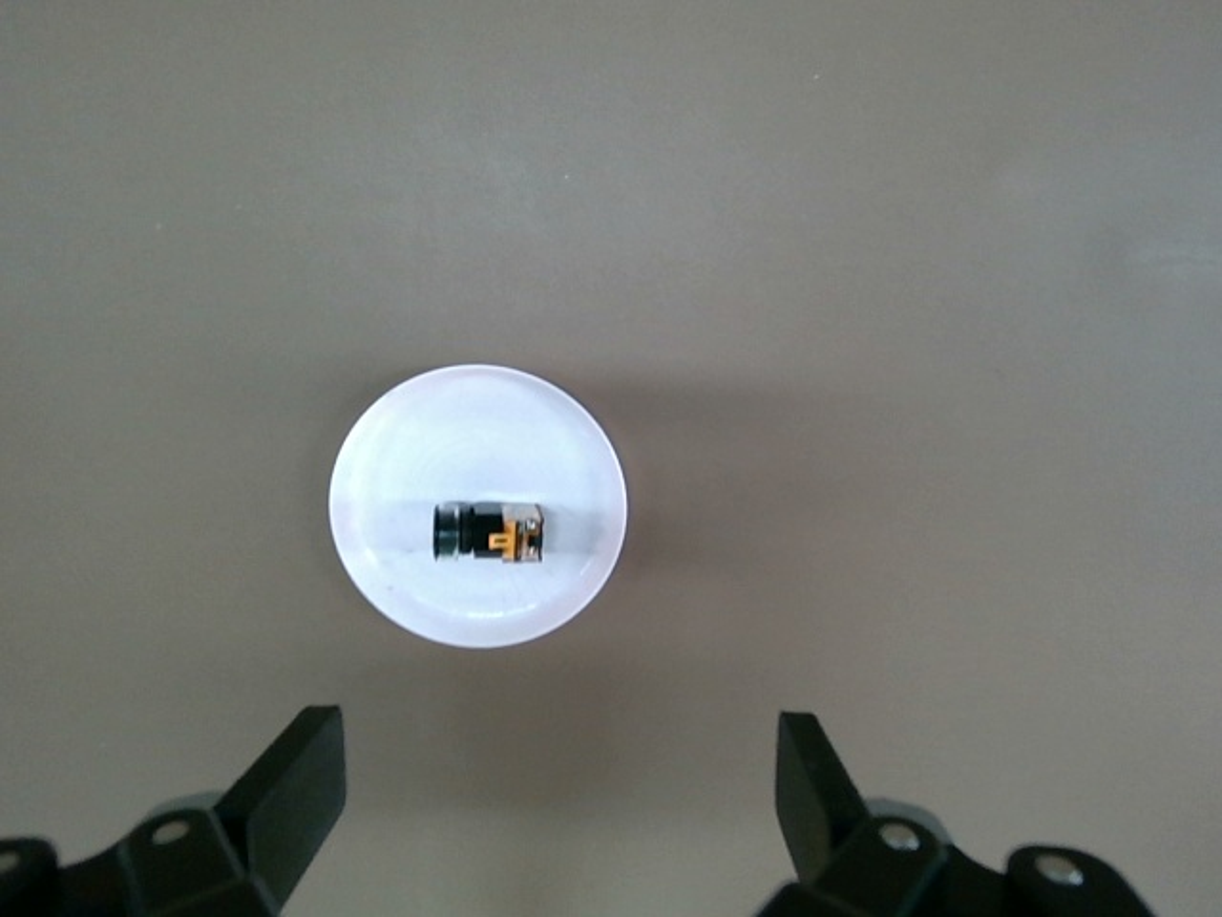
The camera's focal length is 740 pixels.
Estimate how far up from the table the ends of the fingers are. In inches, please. about 12.7 inches
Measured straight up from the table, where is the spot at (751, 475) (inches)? about 0.0 inches
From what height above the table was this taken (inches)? about 18.5 inches
